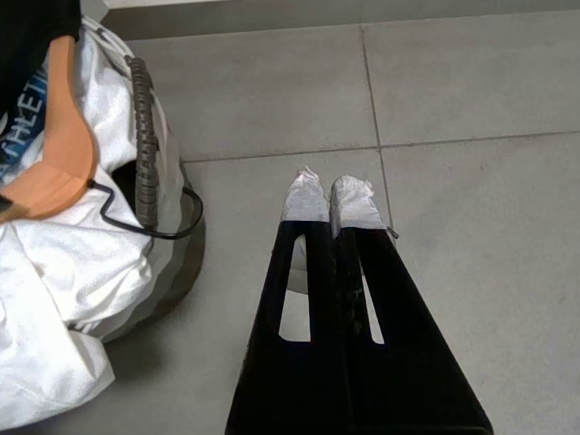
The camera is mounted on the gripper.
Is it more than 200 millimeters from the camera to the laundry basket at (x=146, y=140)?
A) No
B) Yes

B)

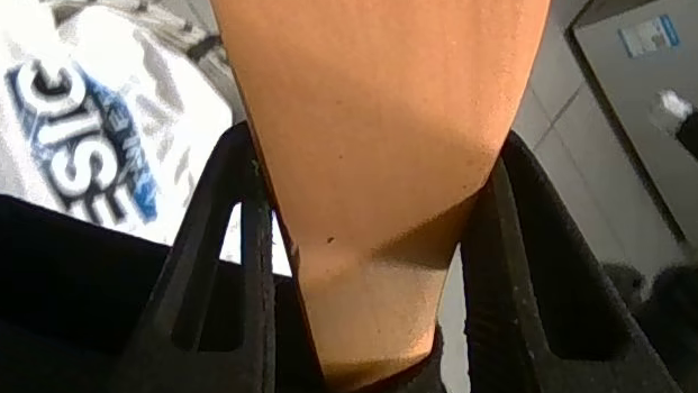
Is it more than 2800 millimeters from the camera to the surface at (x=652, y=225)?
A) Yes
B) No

B)

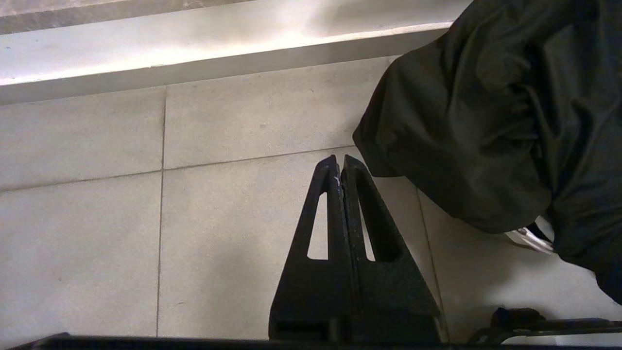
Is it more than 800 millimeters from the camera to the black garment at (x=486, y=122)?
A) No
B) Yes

A)

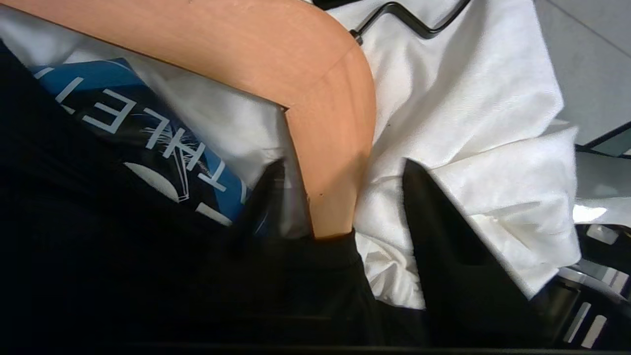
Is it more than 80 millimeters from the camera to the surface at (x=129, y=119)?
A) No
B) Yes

B)

